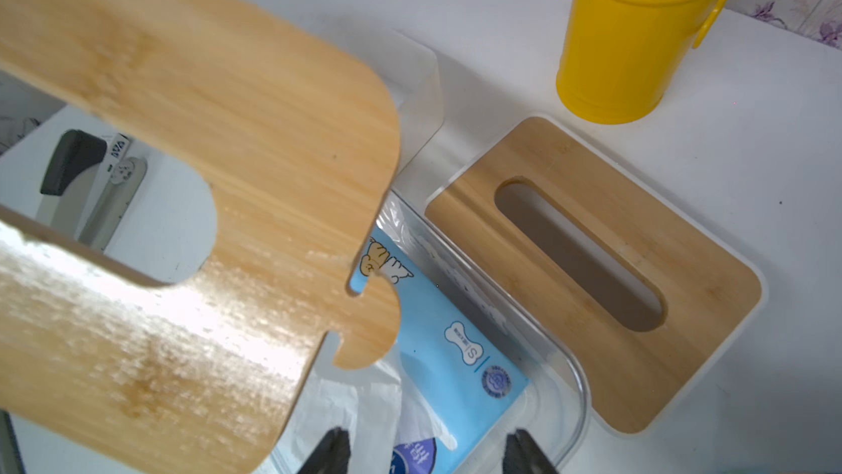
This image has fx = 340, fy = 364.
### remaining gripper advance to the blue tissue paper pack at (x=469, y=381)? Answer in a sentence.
Along where the gripper points, the separation between its tips and the blue tissue paper pack at (x=469, y=381) is 70 mm.

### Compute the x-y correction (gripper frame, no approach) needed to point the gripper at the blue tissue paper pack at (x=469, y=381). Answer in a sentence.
The in-plane displacement from the gripper axis to the blue tissue paper pack at (x=469, y=381) amounts to 25 mm to the right and 48 mm down.

